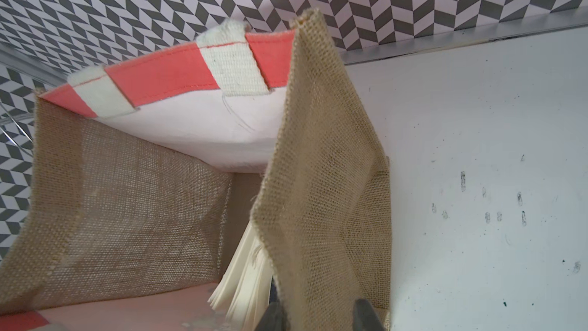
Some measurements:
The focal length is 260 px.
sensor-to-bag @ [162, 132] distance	0.245 metres.
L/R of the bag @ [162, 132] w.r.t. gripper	Left.
